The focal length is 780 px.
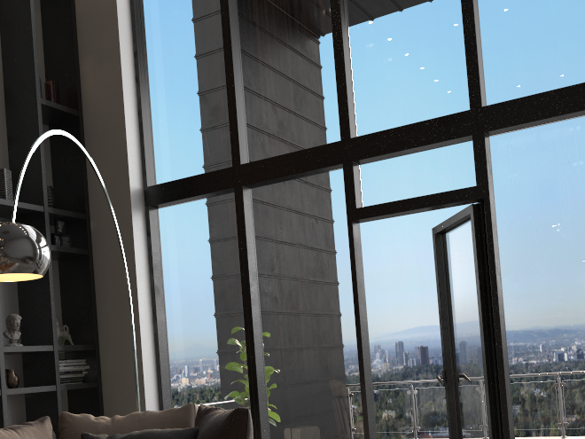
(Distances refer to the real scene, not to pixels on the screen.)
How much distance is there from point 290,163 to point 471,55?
134cm

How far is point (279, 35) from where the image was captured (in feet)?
19.0

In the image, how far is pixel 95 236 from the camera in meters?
6.05

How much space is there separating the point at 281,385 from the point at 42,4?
3.67 metres

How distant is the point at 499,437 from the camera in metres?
4.67

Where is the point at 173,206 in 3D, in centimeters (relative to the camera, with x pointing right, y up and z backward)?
(-92, 10, -606)

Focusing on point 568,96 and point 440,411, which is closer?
point 568,96

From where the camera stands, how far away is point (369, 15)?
18.0ft

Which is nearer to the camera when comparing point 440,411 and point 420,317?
point 440,411

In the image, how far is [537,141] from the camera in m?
4.84

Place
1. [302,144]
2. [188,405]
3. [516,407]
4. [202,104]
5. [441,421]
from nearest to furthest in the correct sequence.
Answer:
[188,405], [516,407], [302,144], [202,104], [441,421]

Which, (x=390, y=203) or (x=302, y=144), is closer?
(x=390, y=203)

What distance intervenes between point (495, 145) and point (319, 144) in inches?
47.0

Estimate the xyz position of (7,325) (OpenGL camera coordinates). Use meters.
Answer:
(-2.02, -0.74, -5.36)

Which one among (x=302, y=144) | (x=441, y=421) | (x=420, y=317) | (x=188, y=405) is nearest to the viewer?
(x=188, y=405)

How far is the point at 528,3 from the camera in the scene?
16.3 ft

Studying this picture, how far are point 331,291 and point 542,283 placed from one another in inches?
54.2

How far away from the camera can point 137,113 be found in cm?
619

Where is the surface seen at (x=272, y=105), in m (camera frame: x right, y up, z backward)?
(-0.15, 0.79, -5.74)

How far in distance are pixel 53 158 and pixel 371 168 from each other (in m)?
2.64

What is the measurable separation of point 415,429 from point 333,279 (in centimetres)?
496

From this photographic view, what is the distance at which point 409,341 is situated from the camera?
23.0 metres

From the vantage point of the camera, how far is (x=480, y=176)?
4.86 metres
